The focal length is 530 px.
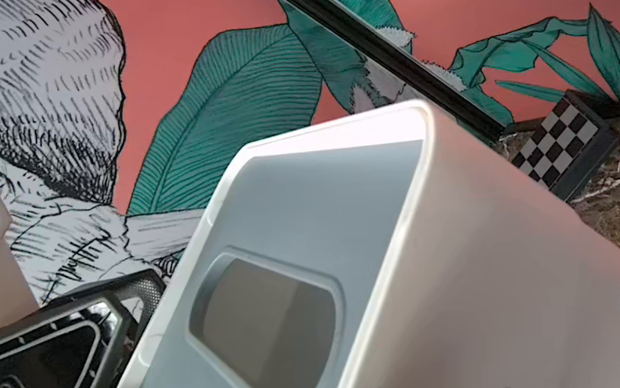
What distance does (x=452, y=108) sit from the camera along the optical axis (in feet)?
3.09

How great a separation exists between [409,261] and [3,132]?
2.311 feet

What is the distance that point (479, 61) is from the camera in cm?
80.5

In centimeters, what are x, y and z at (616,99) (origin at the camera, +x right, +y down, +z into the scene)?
(46.7, -13.0, 71.5)

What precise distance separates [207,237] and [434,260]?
0.565 feet

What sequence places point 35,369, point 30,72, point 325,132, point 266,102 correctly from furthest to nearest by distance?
point 266,102, point 30,72, point 35,369, point 325,132

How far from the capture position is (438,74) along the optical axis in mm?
902

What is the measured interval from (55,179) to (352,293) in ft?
2.16

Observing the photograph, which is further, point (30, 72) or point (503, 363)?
point (30, 72)

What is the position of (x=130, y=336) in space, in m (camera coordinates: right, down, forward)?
(-0.077, 0.058, 0.276)

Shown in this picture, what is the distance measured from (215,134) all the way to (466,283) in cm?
71.2

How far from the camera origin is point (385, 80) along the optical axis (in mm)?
910

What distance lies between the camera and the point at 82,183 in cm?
73.5

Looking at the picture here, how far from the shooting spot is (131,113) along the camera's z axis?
756 millimetres

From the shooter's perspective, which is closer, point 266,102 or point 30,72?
point 30,72

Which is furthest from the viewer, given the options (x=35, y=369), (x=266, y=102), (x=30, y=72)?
(x=266, y=102)

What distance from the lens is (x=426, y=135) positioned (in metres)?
0.12

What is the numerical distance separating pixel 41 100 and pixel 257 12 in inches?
11.71

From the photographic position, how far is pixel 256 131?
0.82 metres

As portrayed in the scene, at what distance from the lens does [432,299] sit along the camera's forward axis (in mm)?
107

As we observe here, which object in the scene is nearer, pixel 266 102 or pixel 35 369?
pixel 35 369

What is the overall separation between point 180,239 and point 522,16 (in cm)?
54.3

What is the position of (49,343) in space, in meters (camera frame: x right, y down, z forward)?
(-0.108, 0.057, 0.273)
